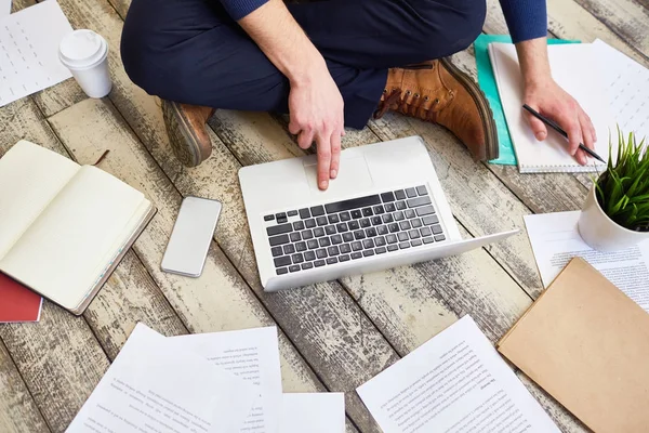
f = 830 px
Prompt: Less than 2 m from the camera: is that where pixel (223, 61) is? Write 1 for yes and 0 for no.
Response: 1

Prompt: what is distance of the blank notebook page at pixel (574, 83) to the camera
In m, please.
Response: around 1.49 m

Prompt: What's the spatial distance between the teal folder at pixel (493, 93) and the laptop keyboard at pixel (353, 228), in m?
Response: around 0.38 m

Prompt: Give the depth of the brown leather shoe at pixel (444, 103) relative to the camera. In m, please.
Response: around 1.42 m

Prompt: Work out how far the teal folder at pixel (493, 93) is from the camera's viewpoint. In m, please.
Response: around 1.49 m

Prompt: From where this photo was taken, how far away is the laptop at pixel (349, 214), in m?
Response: around 1.34 m

